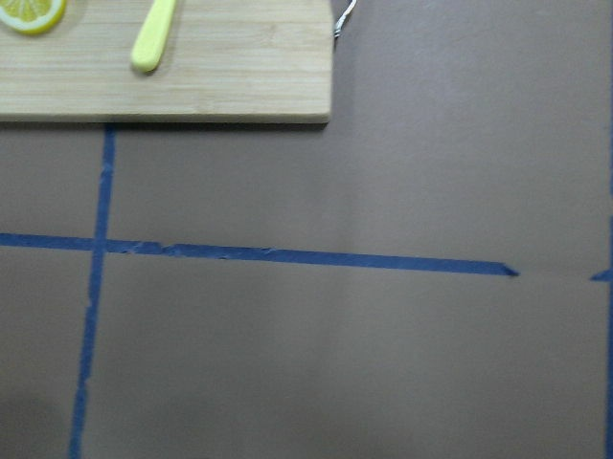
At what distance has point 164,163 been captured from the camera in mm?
347

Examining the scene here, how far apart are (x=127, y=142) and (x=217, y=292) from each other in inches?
5.44

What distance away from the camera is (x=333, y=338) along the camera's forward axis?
13.10 inches

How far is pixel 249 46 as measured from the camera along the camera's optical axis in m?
0.342

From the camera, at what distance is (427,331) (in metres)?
0.332

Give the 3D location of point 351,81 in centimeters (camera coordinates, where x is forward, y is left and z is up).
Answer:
(35.0, -3.5, 11.6)

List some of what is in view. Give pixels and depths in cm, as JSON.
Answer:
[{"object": "board", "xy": [192, 86], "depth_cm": 33.9}]

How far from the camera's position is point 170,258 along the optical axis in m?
0.341

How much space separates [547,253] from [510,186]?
0.058m

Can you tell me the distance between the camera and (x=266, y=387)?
331 mm

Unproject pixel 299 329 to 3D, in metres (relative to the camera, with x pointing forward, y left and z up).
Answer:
(0.334, 0.006, -0.077)

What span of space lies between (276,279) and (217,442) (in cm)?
12.7

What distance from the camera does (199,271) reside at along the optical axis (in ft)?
1.113

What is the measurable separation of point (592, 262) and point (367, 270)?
0.169 meters

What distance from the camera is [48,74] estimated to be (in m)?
0.342
